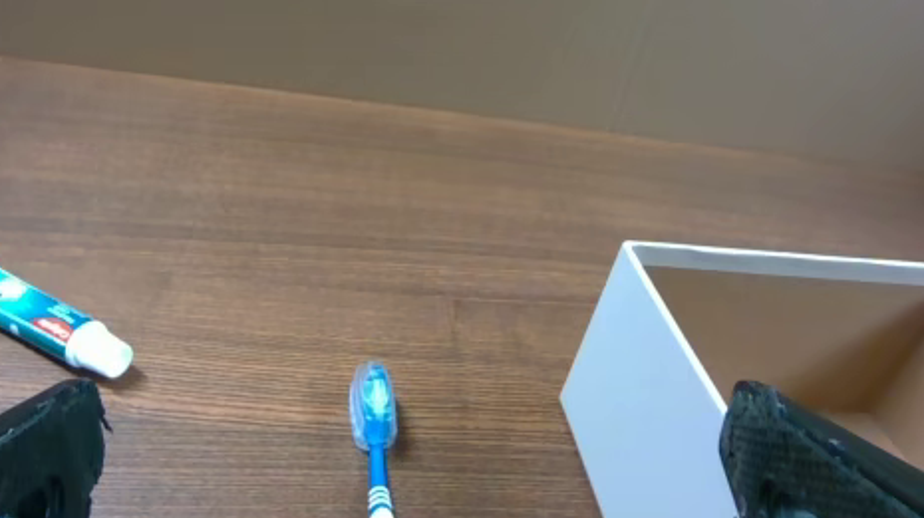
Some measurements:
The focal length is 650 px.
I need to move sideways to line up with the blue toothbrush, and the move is 0.7 in left.
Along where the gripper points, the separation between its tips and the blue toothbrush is 5.7 in.
